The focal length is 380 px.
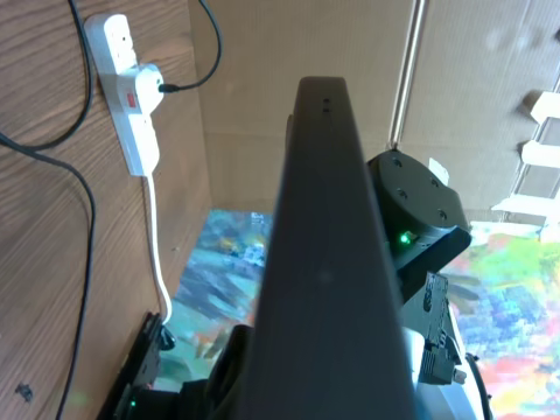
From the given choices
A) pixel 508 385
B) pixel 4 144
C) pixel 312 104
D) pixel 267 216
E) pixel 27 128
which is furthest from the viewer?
pixel 508 385

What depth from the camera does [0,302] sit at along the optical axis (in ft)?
1.080

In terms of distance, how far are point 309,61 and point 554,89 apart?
510 mm

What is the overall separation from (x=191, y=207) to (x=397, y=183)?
0.680 m

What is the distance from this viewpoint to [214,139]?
0.892m

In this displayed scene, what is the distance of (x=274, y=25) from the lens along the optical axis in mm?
742

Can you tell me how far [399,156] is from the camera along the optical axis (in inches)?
8.62

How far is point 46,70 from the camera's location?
0.365 meters

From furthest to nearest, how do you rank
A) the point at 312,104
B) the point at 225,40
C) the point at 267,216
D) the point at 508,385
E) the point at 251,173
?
the point at 508,385 → the point at 267,216 → the point at 251,173 → the point at 225,40 → the point at 312,104

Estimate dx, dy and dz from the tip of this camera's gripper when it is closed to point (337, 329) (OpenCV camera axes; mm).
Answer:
(4, -21, -53)

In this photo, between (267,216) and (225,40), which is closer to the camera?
(225,40)

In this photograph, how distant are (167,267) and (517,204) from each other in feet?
2.734

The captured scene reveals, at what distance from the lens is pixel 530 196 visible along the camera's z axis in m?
0.901

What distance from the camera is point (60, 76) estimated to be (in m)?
0.386

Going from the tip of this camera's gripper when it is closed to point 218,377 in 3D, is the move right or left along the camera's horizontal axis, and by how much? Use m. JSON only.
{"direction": "left", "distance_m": 0.031}

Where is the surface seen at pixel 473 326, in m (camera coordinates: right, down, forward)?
(0.614, 0.369, 1.176)

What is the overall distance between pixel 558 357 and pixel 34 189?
1.529 meters

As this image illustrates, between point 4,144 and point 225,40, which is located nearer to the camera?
point 4,144

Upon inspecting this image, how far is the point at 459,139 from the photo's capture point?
32.77 inches

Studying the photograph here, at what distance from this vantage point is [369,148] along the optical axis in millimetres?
866

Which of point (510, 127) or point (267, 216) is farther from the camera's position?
point (267, 216)

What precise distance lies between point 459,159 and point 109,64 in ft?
2.437

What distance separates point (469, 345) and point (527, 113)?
79.8 centimetres

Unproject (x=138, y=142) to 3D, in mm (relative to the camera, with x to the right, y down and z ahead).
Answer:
(-189, -90, 513)

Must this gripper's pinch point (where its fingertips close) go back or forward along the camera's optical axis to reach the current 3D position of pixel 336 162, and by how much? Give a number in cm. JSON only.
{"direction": "back", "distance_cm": 2.6}

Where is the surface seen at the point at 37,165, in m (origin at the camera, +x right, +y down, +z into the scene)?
(-0.228, -0.042, 0.363)

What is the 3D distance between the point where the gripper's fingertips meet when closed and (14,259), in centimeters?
34.3
